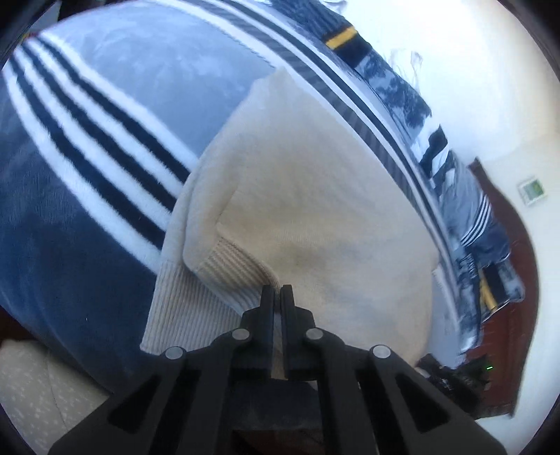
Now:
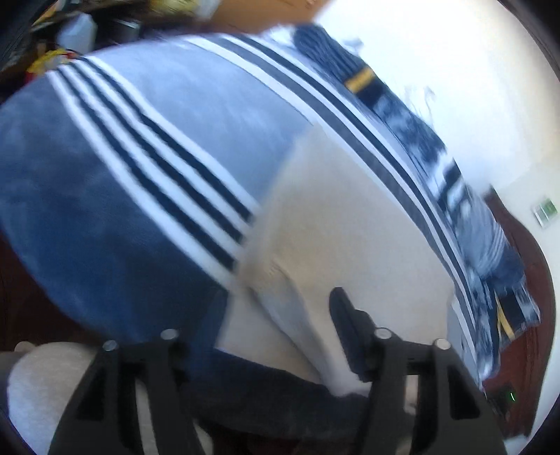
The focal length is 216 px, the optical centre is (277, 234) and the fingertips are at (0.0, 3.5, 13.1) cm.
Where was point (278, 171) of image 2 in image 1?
[228, 118]
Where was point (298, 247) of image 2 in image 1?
[250, 212]
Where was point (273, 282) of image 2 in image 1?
[216, 256]
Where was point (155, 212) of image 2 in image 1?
[75, 184]
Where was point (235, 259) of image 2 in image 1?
[163, 231]
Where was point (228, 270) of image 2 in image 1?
[154, 246]
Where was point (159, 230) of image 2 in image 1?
[78, 205]
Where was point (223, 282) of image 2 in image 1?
[148, 262]
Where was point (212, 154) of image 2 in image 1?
[148, 107]
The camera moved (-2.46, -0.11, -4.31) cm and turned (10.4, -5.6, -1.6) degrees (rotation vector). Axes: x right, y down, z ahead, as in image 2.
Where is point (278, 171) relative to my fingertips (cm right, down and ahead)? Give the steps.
Same point in image 1: (228, 118)
Lens distortion: too large to triangulate
Depth by eye ≈ 24.6 cm
Right of the camera ≈ 0.2 cm
Down from the camera ≈ -7.4 cm
Offset = (right, down, depth) - fingertips = (0.2, -7.4, 24.6) - (0.0, 3.5, 13.1) = (0.2, -10.9, 11.5) cm
Between the fingers? no
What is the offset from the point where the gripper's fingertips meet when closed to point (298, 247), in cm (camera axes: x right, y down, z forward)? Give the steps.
Same point in image 1: (250, 212)
Lens distortion: small
With the camera's turn undone = (250, 212) rotated by (-10.4, 5.6, 1.6) degrees = (271, 251)
Parallax in x = 271 - 298 = -27 px
Pixels from centre = 271 - 277 = -6 px
Depth = (focal length * move right - pixels from centre * move ahead) / parallax = (216 * (-2.46) - (-6) * (-4.31)) / (-27) = (-531.36 - 25.86) / (-27) = -557.22 / (-27) = 20.6 cm
Right of the camera = (x - centre x) * depth / focal length = (298 - 277) * 20.6 / 216 = 2.0 cm
Down from the camera = (y - centre y) * depth / focal length = (247 - 234) * 20.6 / 216 = 1.2 cm
Offset = (right, down, depth) - fingertips = (2.0, 1.2, 20.6) - (0.0, 3.5, 13.1) = (2.0, -2.3, 7.5) cm
Between the fingers? no
